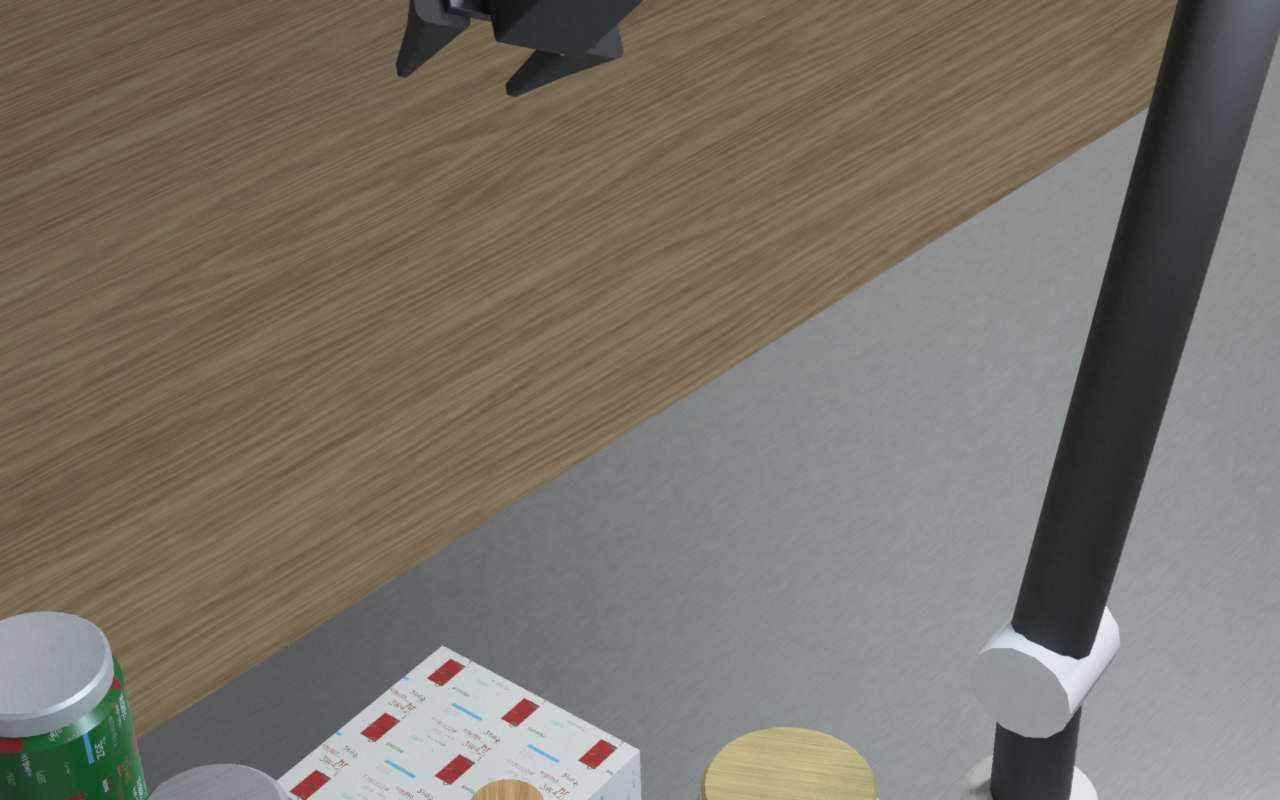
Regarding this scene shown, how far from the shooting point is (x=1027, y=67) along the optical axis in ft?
12.12

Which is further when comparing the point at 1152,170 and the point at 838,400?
the point at 838,400

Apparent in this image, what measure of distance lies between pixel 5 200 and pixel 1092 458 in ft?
8.85

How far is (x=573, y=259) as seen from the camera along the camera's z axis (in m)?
3.24

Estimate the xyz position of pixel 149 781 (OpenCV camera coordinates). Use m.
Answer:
(-0.266, 0.207, 1.227)

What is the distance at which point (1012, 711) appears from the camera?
43.10 inches

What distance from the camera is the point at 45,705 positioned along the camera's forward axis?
106.1cm

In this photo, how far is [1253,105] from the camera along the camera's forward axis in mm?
886

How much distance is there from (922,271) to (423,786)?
0.64 meters

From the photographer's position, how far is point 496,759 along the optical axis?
1167 millimetres

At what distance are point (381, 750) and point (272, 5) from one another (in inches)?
115.80

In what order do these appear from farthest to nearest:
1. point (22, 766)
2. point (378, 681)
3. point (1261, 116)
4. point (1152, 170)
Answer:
point (1261, 116), point (378, 681), point (22, 766), point (1152, 170)

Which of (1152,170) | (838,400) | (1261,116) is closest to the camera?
(1152,170)

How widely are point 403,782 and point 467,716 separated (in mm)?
56

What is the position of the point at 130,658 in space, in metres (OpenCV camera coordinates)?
(-0.580, 0.294, 2.570)

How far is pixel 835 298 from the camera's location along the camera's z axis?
314.7 cm

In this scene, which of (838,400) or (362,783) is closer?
(362,783)

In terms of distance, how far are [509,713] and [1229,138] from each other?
0.51 meters

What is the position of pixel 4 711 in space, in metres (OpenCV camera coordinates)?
(-0.298, 0.146, 1.058)

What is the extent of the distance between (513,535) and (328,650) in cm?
14.5

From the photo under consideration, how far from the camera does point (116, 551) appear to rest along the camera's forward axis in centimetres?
272.7

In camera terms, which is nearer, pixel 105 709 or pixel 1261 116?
pixel 105 709

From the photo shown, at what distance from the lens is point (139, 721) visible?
2486 millimetres
